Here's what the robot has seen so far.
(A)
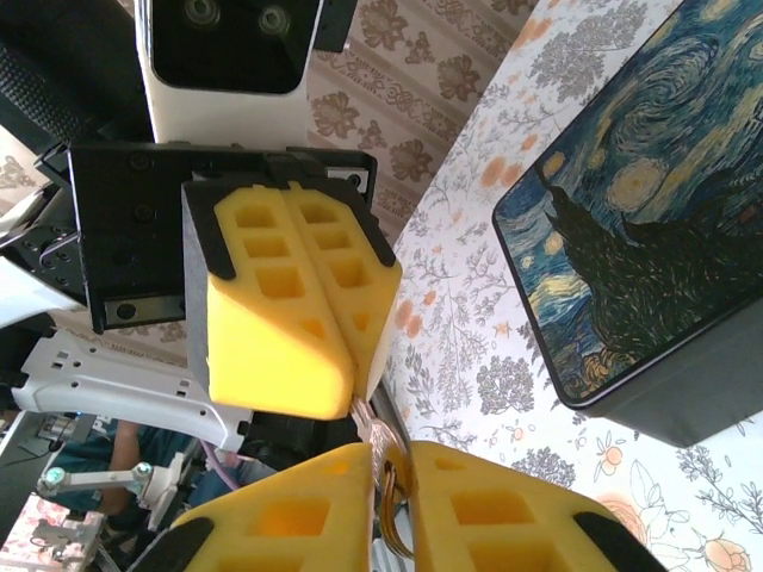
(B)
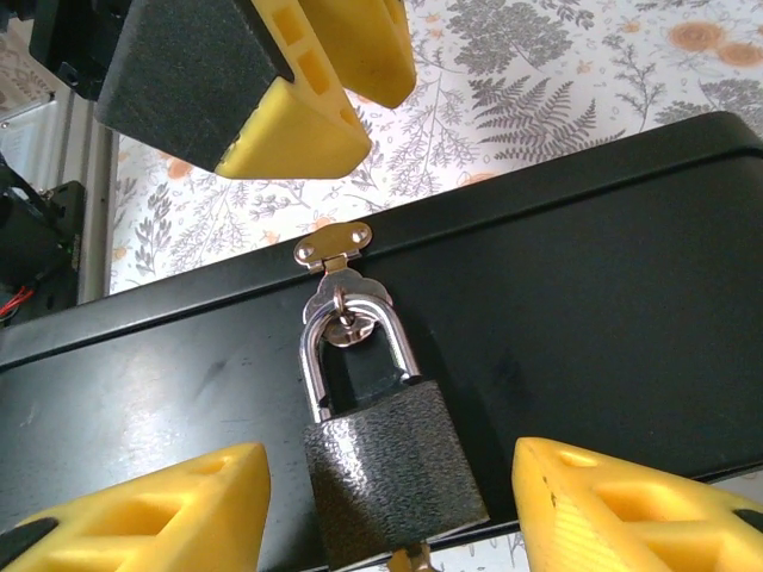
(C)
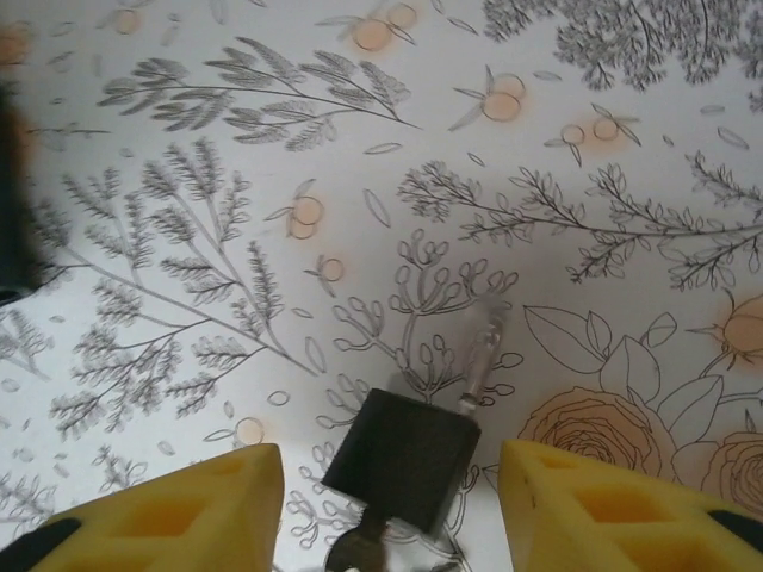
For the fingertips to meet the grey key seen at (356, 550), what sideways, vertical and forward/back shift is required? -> left by 0.8 centimetres; down by 3.8 centimetres; forward by 0.8 centimetres
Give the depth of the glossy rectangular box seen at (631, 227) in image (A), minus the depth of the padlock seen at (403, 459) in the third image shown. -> 12.2 centimetres
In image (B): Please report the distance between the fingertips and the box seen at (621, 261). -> approx. 7.4 centimetres
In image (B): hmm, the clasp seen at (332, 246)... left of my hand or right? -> left
